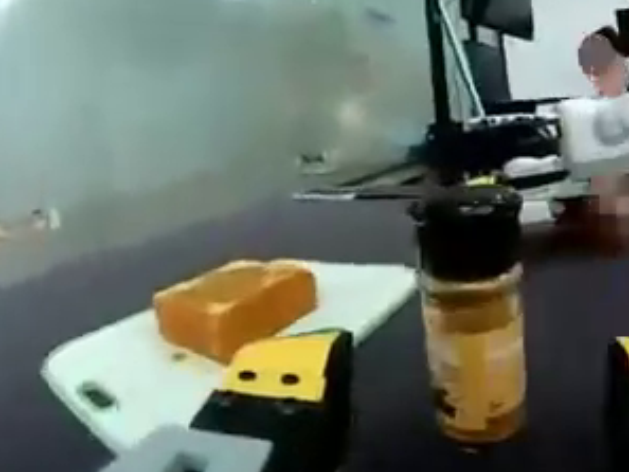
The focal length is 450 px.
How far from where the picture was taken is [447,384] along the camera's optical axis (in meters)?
0.16

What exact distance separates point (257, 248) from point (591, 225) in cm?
40.3

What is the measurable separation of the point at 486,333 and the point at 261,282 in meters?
0.21

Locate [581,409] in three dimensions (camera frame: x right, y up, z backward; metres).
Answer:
(0.109, -0.084, -0.164)

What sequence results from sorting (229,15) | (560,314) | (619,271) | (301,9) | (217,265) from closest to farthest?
1. (560,314)
2. (619,271)
3. (217,265)
4. (229,15)
5. (301,9)

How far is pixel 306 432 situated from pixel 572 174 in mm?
350

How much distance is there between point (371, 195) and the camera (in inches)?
33.39

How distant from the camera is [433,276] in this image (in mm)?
149

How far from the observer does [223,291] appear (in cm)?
31.8

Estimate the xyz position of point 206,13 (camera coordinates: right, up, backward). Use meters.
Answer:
(-0.255, 0.438, -0.844)

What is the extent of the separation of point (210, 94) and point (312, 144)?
0.39 metres

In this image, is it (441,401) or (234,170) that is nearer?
(441,401)

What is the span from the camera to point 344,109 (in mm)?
1327

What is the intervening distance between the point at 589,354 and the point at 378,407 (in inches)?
4.54

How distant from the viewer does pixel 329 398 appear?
0.09 meters

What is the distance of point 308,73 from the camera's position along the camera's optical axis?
1161 mm

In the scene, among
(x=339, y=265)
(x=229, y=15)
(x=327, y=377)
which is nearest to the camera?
(x=327, y=377)

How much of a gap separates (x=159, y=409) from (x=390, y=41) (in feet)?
5.32

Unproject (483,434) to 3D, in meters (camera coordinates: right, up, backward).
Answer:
(0.062, -0.085, -0.163)

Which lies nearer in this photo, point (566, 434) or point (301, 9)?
point (566, 434)

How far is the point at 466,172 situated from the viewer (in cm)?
92.2

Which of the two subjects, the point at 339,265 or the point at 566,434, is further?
the point at 339,265

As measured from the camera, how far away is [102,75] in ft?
2.20
